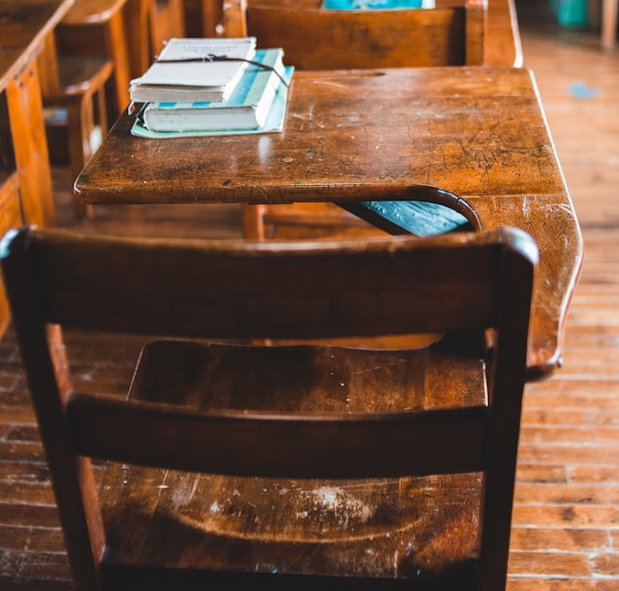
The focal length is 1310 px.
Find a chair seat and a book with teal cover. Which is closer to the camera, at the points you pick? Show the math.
Chair seat: at (296, 507), depth ≈ 129.3 cm
Book with teal cover: at (267, 128), depth ≈ 153.1 cm
Depths: 129.3 < 153.1
Answer: chair seat
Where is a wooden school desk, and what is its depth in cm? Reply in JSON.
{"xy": [382, 164], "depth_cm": 146.2}
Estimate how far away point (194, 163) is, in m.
1.463
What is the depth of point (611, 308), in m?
2.228
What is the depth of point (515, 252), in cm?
103.4
